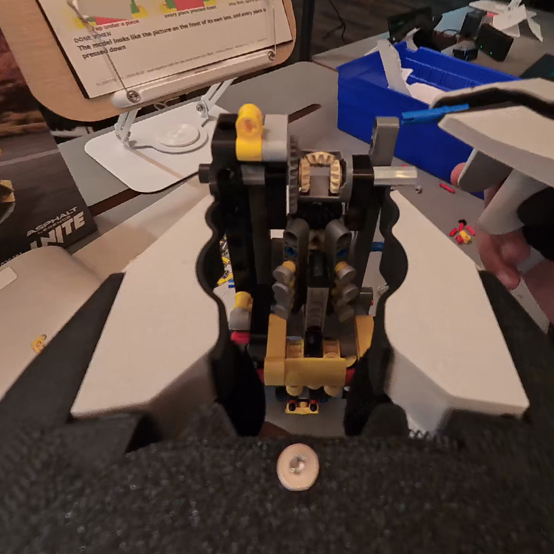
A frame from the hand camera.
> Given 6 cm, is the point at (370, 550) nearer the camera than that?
yes
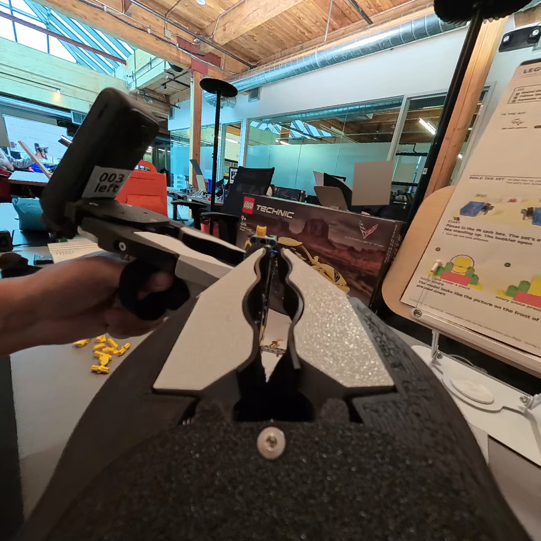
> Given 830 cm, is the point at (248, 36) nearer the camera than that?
yes
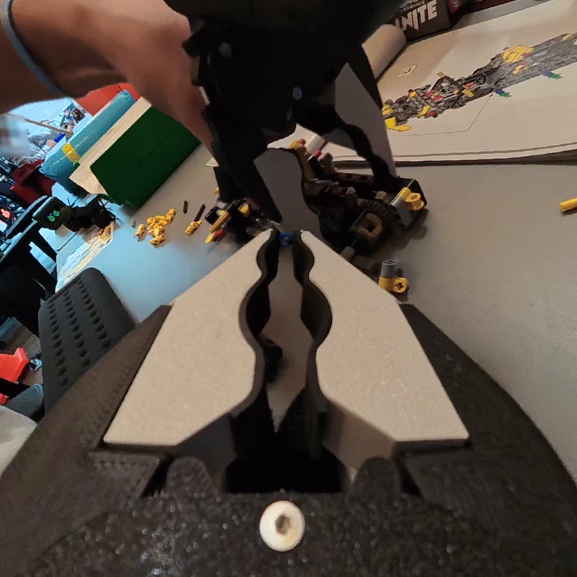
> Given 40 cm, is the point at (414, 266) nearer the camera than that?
yes
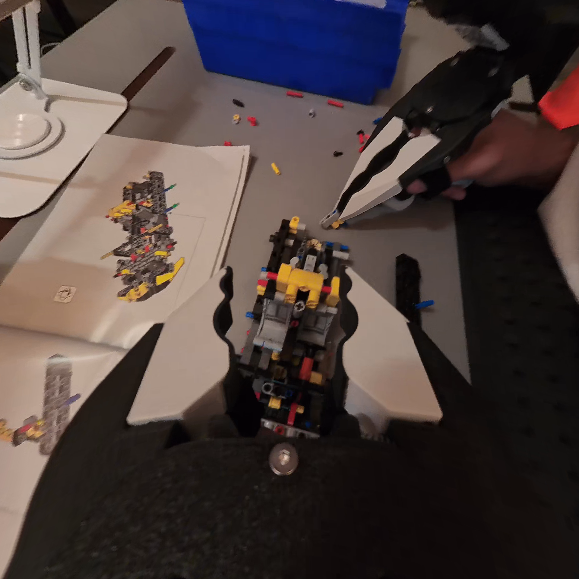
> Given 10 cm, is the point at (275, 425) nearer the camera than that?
no
